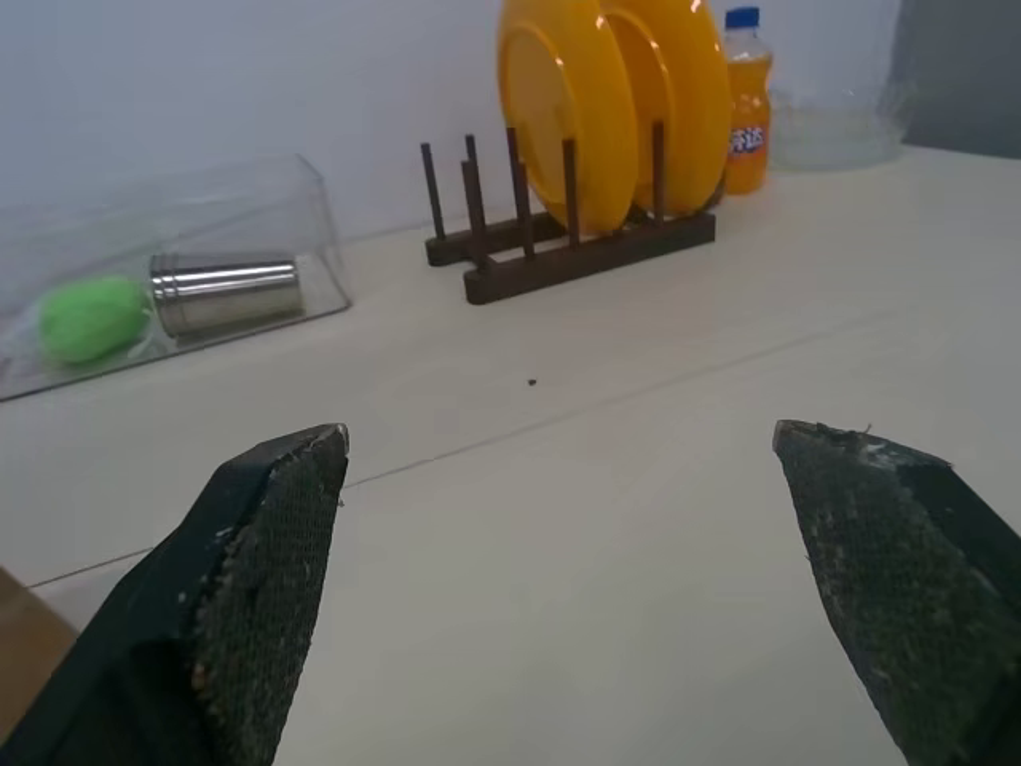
### Please, the length of the brushed metal cup?
3.9 inches

### check: width of the brushed metal cup < 1.3 inches?
No

### What distance is the brushed metal cup from the camera at?
16.8 inches

